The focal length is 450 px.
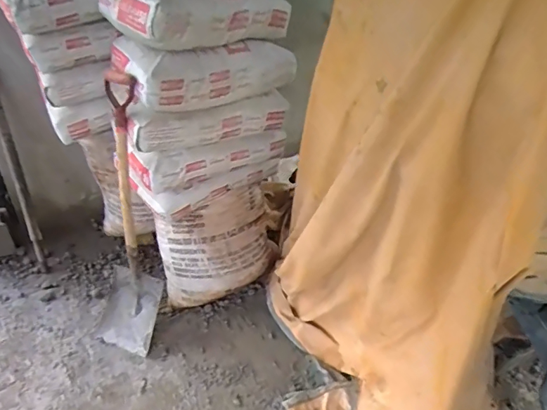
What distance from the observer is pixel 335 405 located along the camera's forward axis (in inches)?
61.85

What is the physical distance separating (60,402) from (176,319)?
1.674 ft

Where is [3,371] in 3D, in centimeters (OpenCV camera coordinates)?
(-100.0, 61.7, 167.6)

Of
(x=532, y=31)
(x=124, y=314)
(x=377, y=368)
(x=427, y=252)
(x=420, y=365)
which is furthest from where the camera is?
(x=124, y=314)

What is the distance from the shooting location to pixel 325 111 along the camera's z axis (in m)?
1.310

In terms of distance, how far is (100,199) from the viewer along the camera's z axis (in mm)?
2252

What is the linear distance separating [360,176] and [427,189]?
0.182 meters

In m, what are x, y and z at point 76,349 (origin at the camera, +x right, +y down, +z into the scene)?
(-0.766, 0.563, 1.761)

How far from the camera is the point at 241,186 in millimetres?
1803

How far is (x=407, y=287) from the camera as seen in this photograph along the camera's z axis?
3.849 ft

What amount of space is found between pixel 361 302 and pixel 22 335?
1.385 metres

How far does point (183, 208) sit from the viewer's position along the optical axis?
1.672 m

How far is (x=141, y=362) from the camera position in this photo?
171.4cm

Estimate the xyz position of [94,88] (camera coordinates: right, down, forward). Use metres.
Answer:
(-0.670, -0.439, 1.692)

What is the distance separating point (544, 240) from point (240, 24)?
45.45 inches

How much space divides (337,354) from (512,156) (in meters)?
1.162

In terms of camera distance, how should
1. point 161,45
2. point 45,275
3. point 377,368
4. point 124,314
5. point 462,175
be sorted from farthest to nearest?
point 45,275 > point 124,314 > point 377,368 > point 161,45 > point 462,175

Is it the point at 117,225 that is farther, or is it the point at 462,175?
the point at 117,225

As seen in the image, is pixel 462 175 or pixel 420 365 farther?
pixel 420 365

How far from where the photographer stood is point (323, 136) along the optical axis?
1342 millimetres

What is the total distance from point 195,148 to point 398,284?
81.1 cm

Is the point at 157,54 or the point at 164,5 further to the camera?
the point at 157,54

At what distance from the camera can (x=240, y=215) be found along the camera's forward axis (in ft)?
6.147
